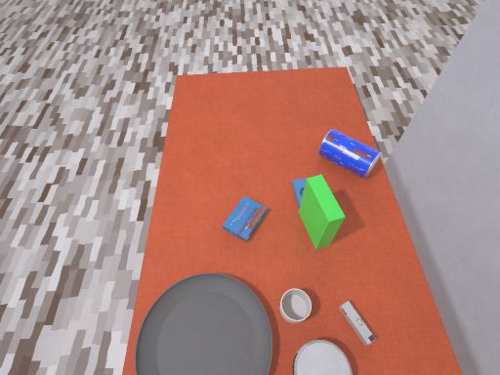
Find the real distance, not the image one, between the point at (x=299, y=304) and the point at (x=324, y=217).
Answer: about 0.163 m
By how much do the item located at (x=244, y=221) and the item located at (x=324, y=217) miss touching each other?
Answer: about 0.067 m
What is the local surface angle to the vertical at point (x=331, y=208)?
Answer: about 90°
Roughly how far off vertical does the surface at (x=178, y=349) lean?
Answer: about 90°
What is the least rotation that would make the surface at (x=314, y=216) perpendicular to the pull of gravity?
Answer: about 90°
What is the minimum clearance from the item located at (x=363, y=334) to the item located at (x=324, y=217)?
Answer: about 0.104 m
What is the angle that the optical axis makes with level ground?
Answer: about 57°
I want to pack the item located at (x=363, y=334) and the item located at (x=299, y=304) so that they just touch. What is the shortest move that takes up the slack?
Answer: about 0.054 m
